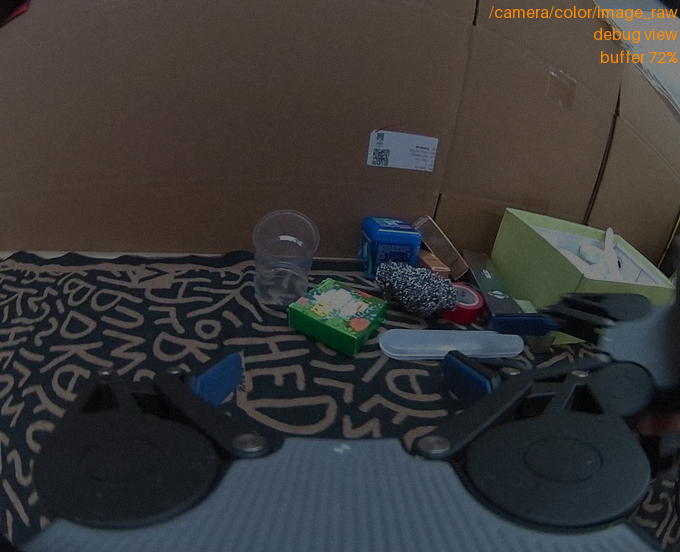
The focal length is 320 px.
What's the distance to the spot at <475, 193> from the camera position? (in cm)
Around 37.0 cm.
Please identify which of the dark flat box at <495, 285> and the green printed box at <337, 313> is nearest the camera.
The green printed box.
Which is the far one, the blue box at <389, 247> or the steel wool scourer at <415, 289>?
The blue box.
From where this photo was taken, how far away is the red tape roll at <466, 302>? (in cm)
Around 29.2 cm.
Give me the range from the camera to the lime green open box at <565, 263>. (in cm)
Around 25.3 cm.
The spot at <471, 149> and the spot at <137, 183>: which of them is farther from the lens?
The spot at <471, 149>.
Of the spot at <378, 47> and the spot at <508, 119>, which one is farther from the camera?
The spot at <508, 119>.
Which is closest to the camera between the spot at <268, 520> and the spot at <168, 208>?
The spot at <268, 520>.
